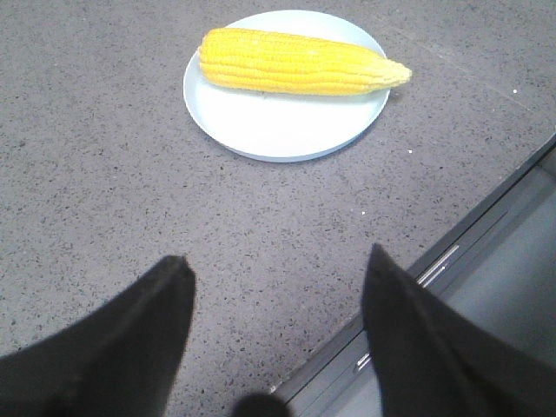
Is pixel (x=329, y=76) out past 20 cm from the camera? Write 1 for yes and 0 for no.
1
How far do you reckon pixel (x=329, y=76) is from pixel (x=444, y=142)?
My estimate is 10.9 cm.
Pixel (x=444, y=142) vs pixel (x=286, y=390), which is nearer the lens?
It looks like pixel (x=286, y=390) is nearer.
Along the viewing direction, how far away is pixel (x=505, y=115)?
Close to 36.5 cm.
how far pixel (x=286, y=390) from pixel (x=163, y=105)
Just about 26.6 cm.
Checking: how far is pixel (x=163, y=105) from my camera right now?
Maybe 39.7 cm.
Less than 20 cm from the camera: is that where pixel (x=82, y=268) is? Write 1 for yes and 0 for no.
0
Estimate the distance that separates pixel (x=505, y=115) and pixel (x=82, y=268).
It's about 35.9 cm.
